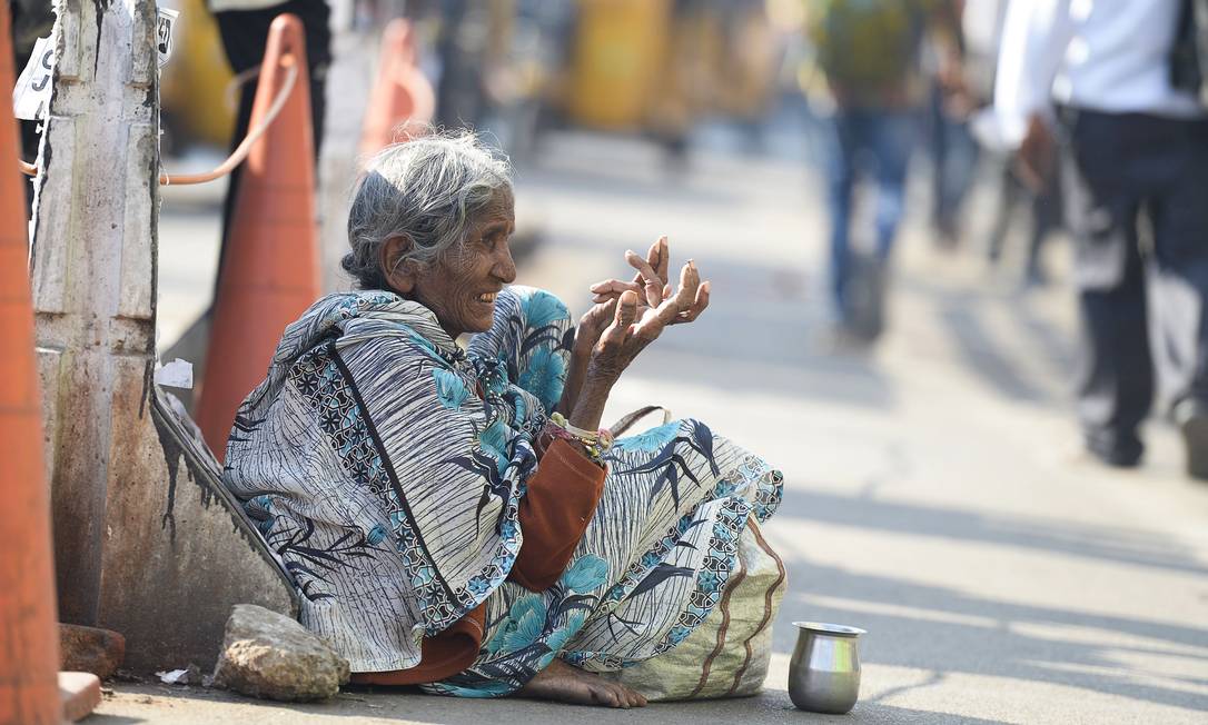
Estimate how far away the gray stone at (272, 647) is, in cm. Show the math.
Opposite edges: (221, 643), (348, 675)
True span ≈ 22.5 cm
Span in the image = sqrt((348 - 221)^2 + (675 - 643)^2) = 131 px
Focal length ≈ 3860 px
Depth = focal length * true span / span in the image = 3860 * 22.5 / 131 = 663.0 cm
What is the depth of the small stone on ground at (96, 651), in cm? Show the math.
Opposite edges: (60, 651), (125, 651)
True span ≈ 11.3 cm
Span in the image = 125 - 60 = 65 px
Depth = focal length * true span / span in the image = 3860 * 11.3 / 65 = 671.0 cm
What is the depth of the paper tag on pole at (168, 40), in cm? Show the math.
Opposite edges: (164, 7), (162, 67)
True span ≈ 11.2 cm
Span in the image = sqrt((164 - 162)^2 + (67 - 7)^2) = 60 px
Depth = focal length * true span / span in the image = 3860 * 11.2 / 60 = 720.5 cm
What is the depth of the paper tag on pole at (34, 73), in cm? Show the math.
Opposite edges: (44, 37), (25, 121)
True span ≈ 15.6 cm
Span in the image = sqrt((44 - 25)^2 + (121 - 37)^2) = 86 px
Depth = focal length * true span / span in the image = 3860 * 15.6 / 86 = 700.2 cm
